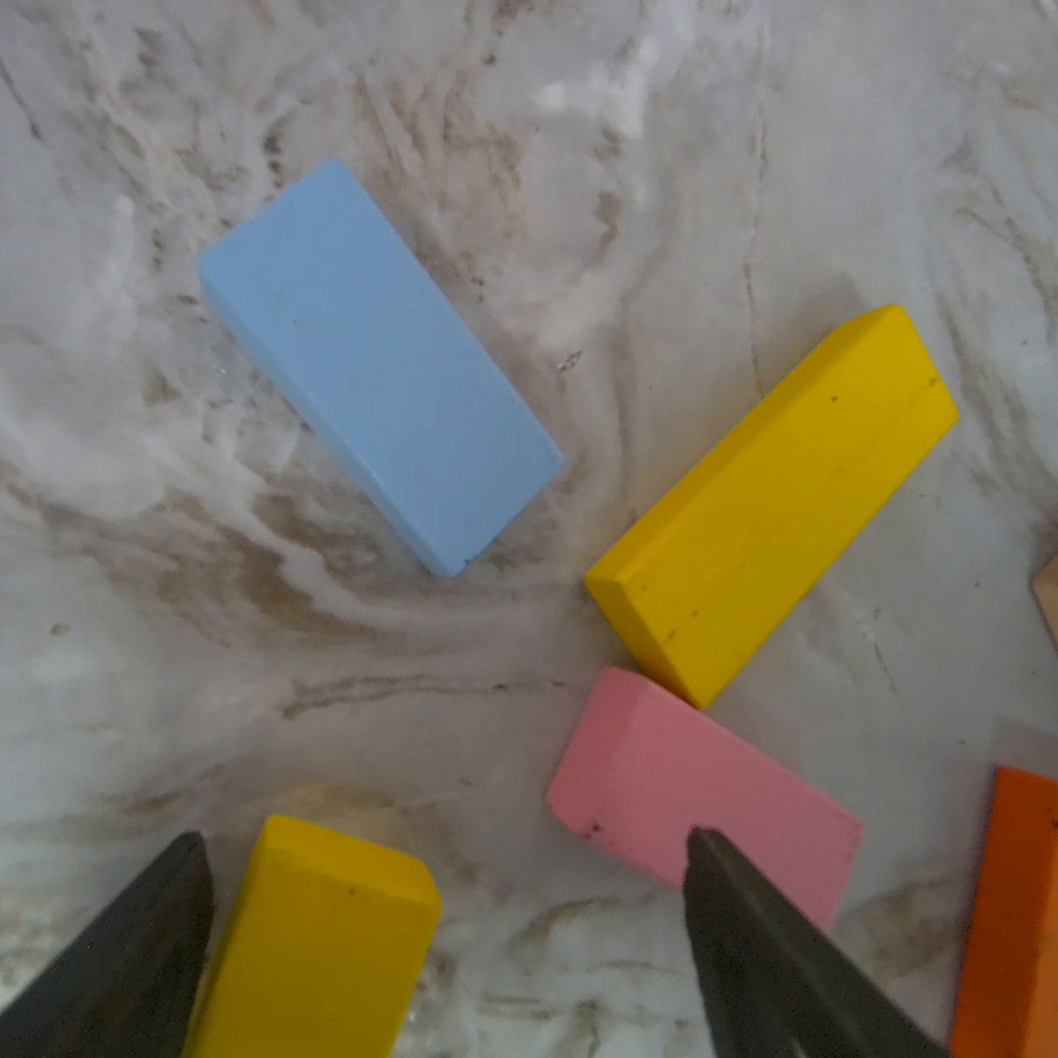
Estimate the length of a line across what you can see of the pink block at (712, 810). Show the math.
Physical span: about 6.2 cm
Opposite edges: (572, 736), (846, 882)
Span in the image = sqrt((846 - 572)^2 + (882 - 736)^2) = 310 px
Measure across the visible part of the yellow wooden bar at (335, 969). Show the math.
Physical span: about 3.0 cm
Opposite edges: (225, 931), (410, 995)
Span in the image = sqrt((410 - 225)^2 + (995 - 931)^2) = 196 px
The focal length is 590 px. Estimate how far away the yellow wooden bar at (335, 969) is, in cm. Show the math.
Distance = focal length * physical span / span in the image = 590 * 3.0 / 196 = 9.0 cm
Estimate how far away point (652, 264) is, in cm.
12.7
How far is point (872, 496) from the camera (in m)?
0.124
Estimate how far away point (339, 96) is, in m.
0.109
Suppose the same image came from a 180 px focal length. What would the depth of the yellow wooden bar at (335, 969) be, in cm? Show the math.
Distance = focal length * physical span / span in the image = 180 * 3.0 / 196 = 2.8 cm
